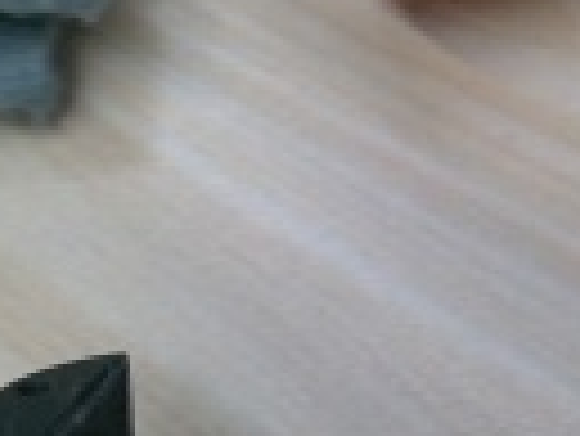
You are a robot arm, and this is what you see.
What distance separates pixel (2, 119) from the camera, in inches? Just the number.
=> 5.6
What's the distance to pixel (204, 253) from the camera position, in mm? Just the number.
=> 127
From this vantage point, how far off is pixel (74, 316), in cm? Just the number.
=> 12.4
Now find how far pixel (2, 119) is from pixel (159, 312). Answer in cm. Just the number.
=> 3.8
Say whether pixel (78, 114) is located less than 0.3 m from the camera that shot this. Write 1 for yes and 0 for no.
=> 1
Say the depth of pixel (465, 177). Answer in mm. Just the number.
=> 129
